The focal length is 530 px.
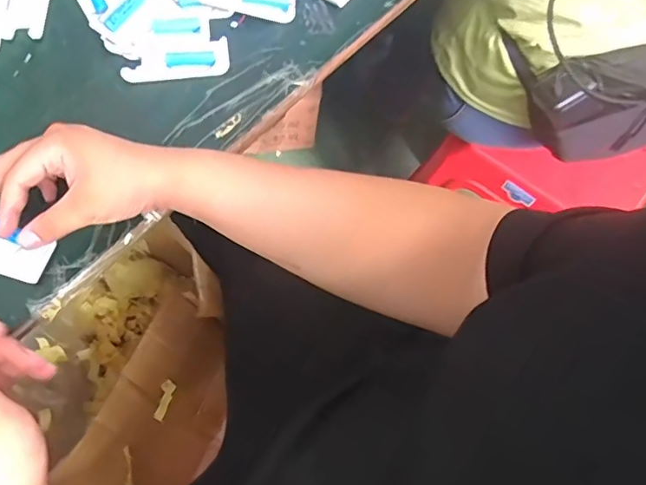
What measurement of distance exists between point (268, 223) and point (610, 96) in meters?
0.466

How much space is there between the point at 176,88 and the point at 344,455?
364 mm

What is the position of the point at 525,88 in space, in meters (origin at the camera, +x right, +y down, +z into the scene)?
(0.252, -0.195, 0.718)

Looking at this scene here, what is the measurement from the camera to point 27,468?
0.292 m

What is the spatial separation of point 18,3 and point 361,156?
98.3 centimetres

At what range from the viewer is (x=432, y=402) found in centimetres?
38.1

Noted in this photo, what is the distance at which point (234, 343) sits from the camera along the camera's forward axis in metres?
0.622

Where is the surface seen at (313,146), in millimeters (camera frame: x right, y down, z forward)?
(-30, -249, 1387)

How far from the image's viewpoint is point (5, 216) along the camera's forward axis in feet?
1.222

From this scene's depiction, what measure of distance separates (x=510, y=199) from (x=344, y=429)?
602mm

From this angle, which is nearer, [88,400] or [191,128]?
[191,128]

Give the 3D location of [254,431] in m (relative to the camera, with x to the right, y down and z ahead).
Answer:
(-0.083, 0.226, 0.617)

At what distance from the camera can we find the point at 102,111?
48.6 centimetres

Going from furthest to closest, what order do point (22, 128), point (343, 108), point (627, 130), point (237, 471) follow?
point (343, 108)
point (627, 130)
point (237, 471)
point (22, 128)

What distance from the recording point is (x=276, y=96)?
510 mm

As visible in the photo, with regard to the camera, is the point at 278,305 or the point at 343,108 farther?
the point at 343,108

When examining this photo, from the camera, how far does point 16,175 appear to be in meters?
0.370

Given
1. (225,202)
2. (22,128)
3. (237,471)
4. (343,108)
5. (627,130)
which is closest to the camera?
(225,202)

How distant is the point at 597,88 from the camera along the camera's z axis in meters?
0.652

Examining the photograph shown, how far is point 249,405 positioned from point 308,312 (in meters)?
0.132

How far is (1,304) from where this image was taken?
15.51 inches

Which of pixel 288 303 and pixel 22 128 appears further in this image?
pixel 288 303

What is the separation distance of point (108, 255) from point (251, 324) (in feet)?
0.771
